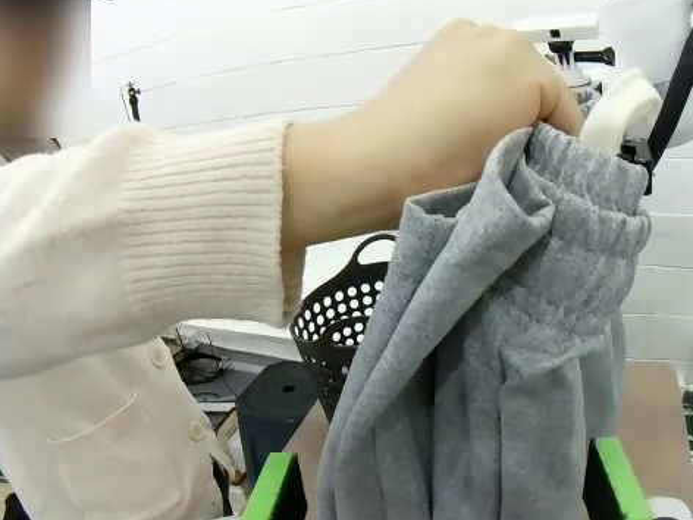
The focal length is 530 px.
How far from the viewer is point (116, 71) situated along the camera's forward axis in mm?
2145

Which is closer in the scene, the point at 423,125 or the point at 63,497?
the point at 423,125

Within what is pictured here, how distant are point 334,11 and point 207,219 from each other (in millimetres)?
1712

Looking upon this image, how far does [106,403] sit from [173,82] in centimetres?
180.2

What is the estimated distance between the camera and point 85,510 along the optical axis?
0.528 metres

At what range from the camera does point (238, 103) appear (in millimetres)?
1970

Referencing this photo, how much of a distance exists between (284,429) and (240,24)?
57.20 inches

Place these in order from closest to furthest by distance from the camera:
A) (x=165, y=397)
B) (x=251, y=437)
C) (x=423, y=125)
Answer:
(x=423, y=125), (x=165, y=397), (x=251, y=437)

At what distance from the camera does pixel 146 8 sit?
1961 mm

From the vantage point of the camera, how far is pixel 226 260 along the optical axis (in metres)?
0.217

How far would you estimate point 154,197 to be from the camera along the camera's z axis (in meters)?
0.216

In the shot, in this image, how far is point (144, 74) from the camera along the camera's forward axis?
208.8 cm

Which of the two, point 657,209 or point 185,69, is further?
point 185,69

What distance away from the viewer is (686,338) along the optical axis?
1.568m

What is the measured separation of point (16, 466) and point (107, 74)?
212.1 cm

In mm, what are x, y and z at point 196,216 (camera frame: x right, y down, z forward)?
(-63, -18, 214)

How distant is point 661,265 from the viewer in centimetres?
153.6

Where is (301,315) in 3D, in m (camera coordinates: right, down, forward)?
(-0.067, 0.081, 0.785)

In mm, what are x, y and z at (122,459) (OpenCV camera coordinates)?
(-267, 230, 557)

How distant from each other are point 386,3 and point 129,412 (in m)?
1.528

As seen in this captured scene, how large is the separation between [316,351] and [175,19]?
180.0 cm

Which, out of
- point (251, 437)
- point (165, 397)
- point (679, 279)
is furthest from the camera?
point (679, 279)

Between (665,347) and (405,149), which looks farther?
(665,347)
